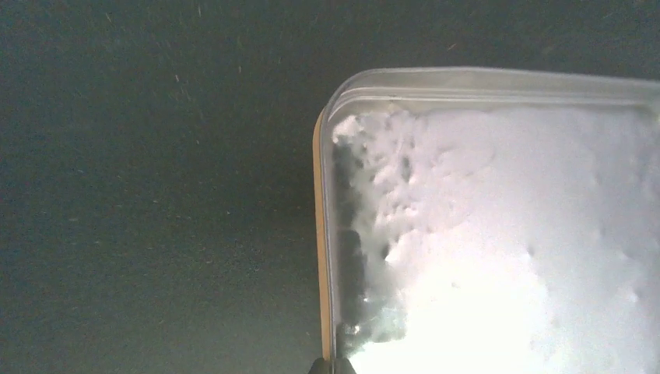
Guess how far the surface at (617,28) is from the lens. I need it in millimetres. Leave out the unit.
158

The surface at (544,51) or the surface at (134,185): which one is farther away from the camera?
surface at (544,51)

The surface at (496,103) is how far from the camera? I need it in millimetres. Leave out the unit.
131

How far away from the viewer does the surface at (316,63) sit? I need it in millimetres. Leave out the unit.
143

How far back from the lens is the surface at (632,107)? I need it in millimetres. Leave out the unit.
149

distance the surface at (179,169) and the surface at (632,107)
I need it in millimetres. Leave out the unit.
198

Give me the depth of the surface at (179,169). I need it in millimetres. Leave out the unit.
136

